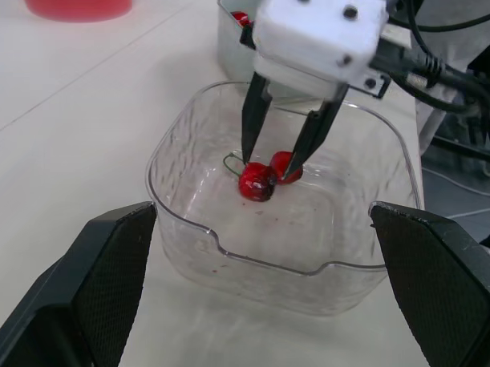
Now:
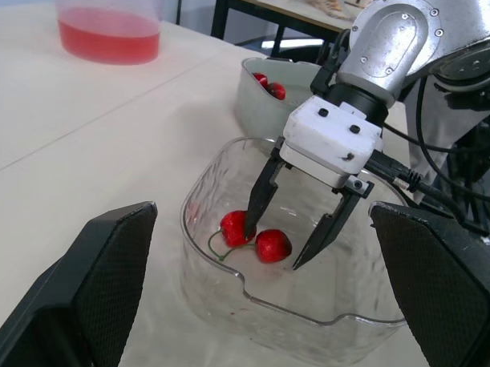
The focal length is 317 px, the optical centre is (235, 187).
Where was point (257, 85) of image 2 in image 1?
[236, 24]
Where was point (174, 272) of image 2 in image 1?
[157, 234]
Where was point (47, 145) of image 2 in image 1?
[20, 118]
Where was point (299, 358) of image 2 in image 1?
[290, 309]
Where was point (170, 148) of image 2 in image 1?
[150, 106]
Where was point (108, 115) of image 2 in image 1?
[83, 79]
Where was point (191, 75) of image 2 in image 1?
[170, 24]
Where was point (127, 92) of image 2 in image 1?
[101, 51]
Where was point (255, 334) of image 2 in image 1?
[244, 289]
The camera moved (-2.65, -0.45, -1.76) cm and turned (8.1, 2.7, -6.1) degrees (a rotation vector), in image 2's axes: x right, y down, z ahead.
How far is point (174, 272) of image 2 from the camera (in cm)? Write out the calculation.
Same point in image 1: (157, 234)
Lens distortion: small
Corrected for the turn = (157, 234) rotated by (-8.1, -2.7, 6.1) degrees = (131, 272)
Shift in x = 131 - 174 = -43 px
Pixels from centre = 131 - 235 = -104 px
Depth = (focal length * move right - pixels from centre * move ahead) / shift = (317 * (-2.65) - (-104) * (-1.76)) / (-43) = (-840.05 - 183.04) / (-43) = -1023.09 / (-43) = 23.8 cm
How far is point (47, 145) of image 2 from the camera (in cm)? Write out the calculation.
Same point in image 1: (20, 118)
Lens distortion: small
Corrected for the turn = (20, 118) rotated by (-8.1, -2.7, 6.1) degrees = (10, 139)
Shift in x = 10 - 47 = -37 px
Pixels from centre = 10 - 235 = -225 px
Depth = (focal length * move right - pixels from centre * move ahead) / shift = (317 * (-2.65) - (-225) * (-1.76)) / (-37) = (-840.05 - 396) / (-37) = -1236.05 / (-37) = 33.4 cm
